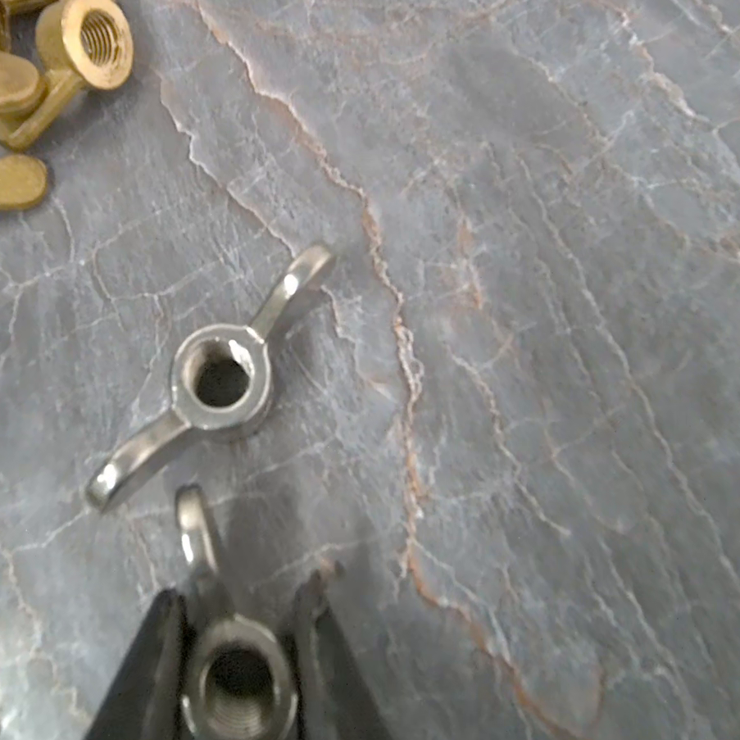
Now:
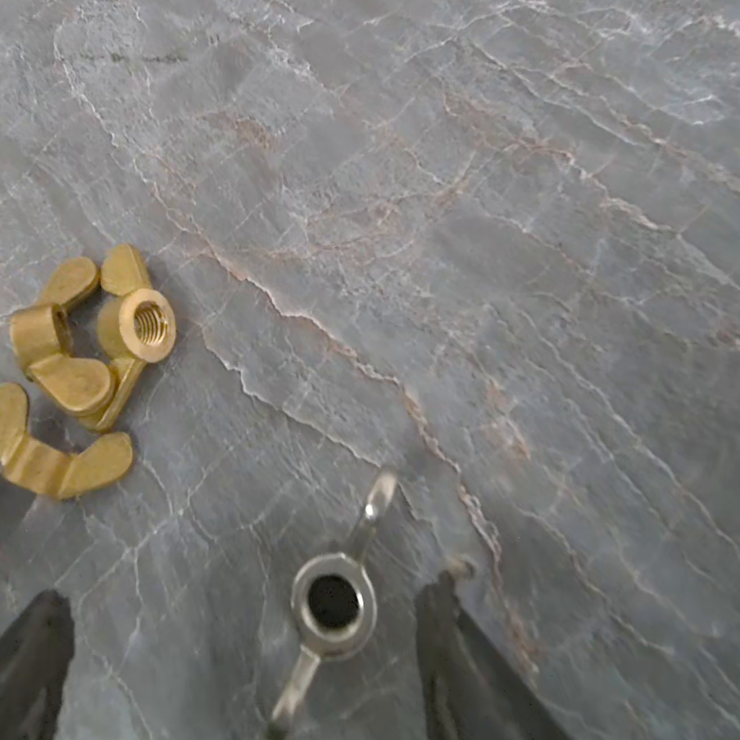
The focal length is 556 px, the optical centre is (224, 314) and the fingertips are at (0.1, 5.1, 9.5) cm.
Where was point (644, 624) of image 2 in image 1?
[548, 501]
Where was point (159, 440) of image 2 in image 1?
[79, 182]
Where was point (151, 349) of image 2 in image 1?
[94, 71]
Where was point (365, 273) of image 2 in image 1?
[361, 73]
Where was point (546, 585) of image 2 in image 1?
[457, 437]
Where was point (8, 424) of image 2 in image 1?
out of view
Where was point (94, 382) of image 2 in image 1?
[18, 79]
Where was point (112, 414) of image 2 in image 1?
[31, 130]
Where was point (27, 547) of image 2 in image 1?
out of view
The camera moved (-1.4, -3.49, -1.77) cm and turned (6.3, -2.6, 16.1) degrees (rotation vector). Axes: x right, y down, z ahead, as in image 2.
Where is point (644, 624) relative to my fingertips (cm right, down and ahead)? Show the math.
In image 1: (548, 501)
Lens distortion: small
With the camera's turn undone = (548, 501) rotated by (-6.3, 2.6, -16.1) degrees = (646, 468)
Disparity in y = 468 - 624 = -156 px
Pixels from centre = 468 - 314 = 154 px
Depth = (focal length * move down - pixels from centre * move ahead) / disparity = (556 * (-3.49) - 154 * (-1.77)) / (-156) = (-1940.44 - (-272.58)) / (-156) = -1667.86 / (-156) = 10.7 cm
Right of the camera ≈ 8.1 cm
Down from the camera ≈ 5.6 cm
Offset = (right, down, depth) - fingertips = (8.1, 5.6, 10.7) - (0.1, 5.1, 9.5) = (8.0, 0.5, 1.2) cm
If I closed now, would that point be between the fingertips? no
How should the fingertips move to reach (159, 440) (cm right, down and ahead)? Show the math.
In image 1: (79, 182)
Lens distortion: small, but non-square pixels can throw off triangulation
Estimated depth ≈ 14.5 cm
Right of the camera ≈ -1.7 cm
Down from the camera ≈ 3.1 cm
Offset = (right, down, depth) - fingertips = (-1.7, 3.1, 14.5) - (0.1, 5.1, 9.5) = (-1.8, -2.0, 5.0) cm
If I closed now, would that point be between the fingertips? no
